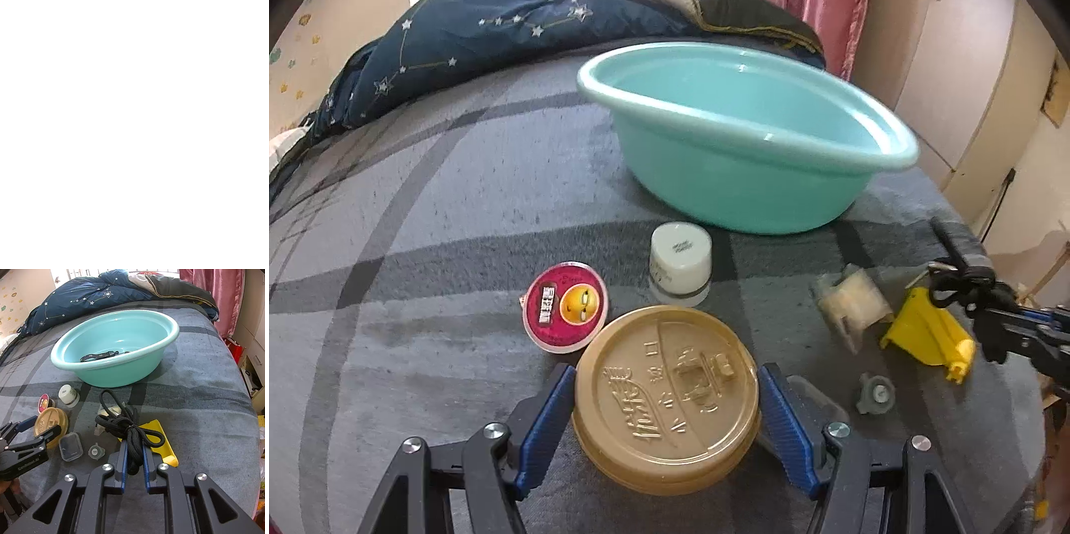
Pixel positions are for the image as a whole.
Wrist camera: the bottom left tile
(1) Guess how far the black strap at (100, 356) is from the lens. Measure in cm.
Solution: 30.1
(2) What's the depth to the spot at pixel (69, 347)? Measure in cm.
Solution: 26.1
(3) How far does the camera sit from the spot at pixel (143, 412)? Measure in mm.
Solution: 205
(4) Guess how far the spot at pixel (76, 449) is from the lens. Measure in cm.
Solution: 18.2
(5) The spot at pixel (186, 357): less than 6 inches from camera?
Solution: No
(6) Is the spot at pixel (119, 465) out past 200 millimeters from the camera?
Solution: No
